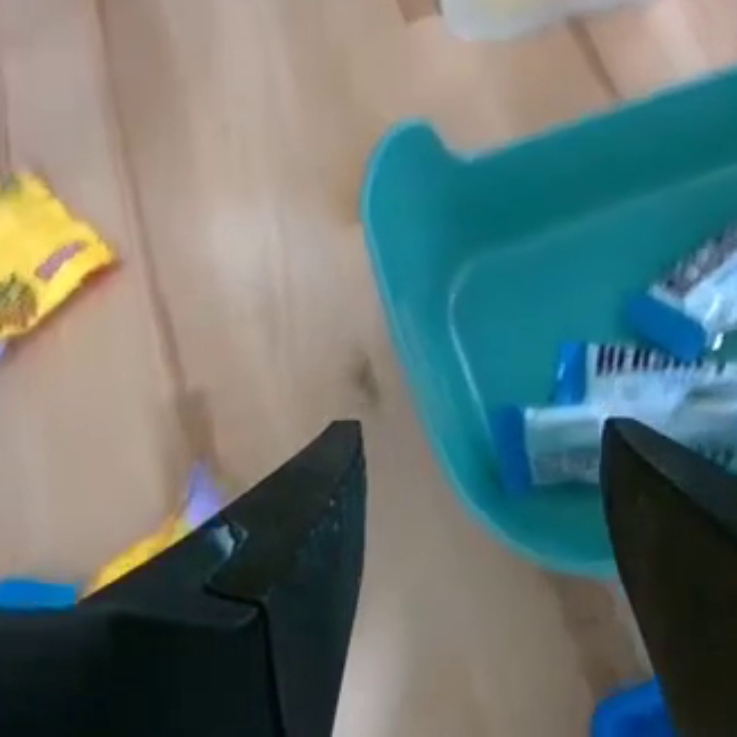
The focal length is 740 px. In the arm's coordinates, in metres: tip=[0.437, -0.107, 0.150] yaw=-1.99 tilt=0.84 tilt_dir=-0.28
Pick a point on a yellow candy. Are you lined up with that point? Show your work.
Yellow candy: pixel (7, 256)
Going straight down, the gripper lands at: (525, 552)
Error right in the image ≈ -0.203 m
Error up in the image ≈ 0.129 m
Image right, in the arm's axes = (cos(yaw), sin(yaw)) = (cos(-1.99), sin(-1.99)) = (-0.407, -0.913)
Image up, in the arm's axes = (-sin(yaw), cos(yaw)) = (0.913, -0.407)
Move = error right × image right + error up × image up = -0.203 × (-0.407, -0.913) + 0.129 × (0.913, -0.407) = (0.200, 0.133) m
New position = tip + move = (0.437, -0.107) + (0.200, 0.133) = (0.637, 0.026) m
Length of the move = √(0.200² + 0.133²) = 0.240 m
Lined up (within 0.02 m)? 0.240 ≥ 0.02, so no
